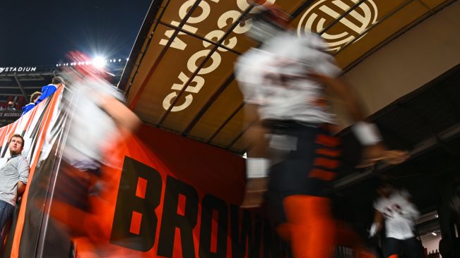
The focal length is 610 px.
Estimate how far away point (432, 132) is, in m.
3.26
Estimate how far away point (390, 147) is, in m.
3.32
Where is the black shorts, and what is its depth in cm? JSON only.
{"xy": [300, 164], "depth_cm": 329.1}
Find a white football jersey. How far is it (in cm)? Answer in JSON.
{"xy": [287, 78], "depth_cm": 335.6}
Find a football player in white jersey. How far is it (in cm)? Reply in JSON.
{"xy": [300, 153], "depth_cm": 328.7}
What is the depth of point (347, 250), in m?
3.35
